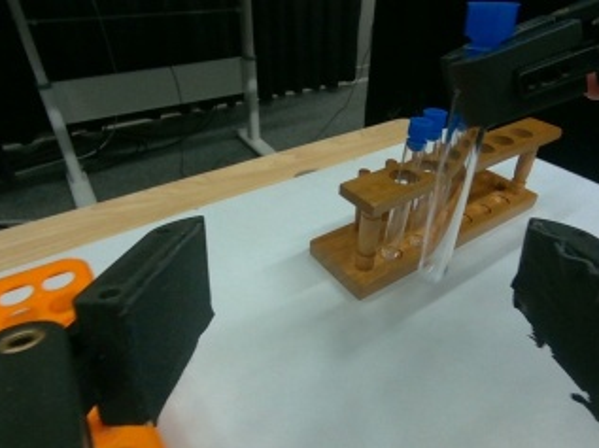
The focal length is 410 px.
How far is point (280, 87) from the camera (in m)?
2.403
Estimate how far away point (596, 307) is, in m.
0.072
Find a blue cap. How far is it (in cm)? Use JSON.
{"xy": [490, 23], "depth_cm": 13.8}
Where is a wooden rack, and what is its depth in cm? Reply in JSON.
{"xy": [346, 248], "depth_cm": 33.8}
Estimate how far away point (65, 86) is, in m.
1.410
